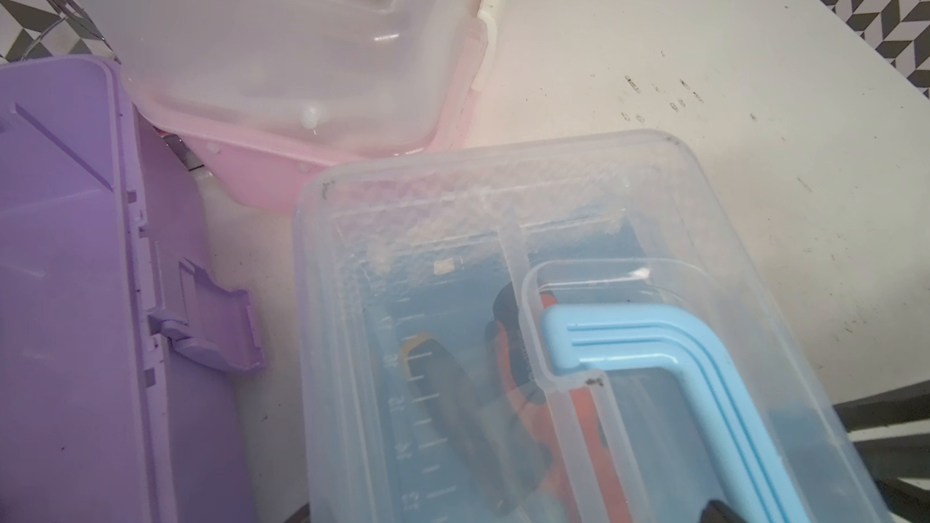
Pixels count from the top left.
Question: Is the purple plastic toolbox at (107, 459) on the gripper's right or left side?
Answer: left

Question: The purple plastic toolbox: how far in front of the fingers, along the direction the hand points, in cm? Roughly is fine.
Answer: 7 centimeters

